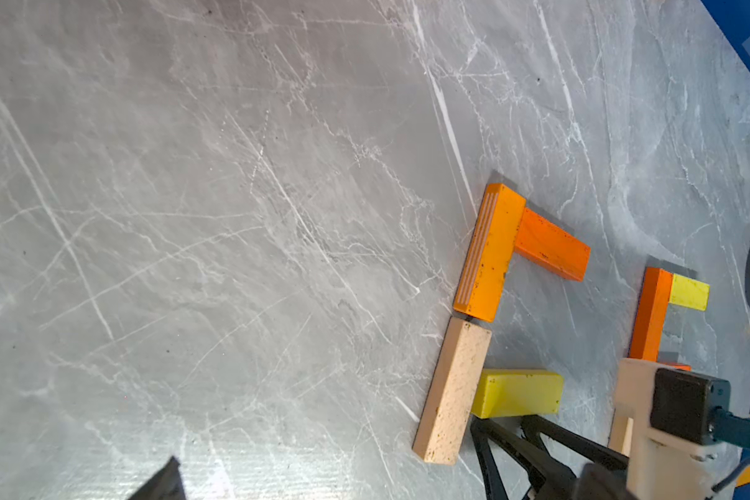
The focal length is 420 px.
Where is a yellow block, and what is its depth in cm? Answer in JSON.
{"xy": [517, 394], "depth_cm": 31.3}
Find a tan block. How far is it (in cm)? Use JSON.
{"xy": [452, 389], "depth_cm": 27.5}
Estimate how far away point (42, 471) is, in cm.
17.4
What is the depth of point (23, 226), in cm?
16.4
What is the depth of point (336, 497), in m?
0.25
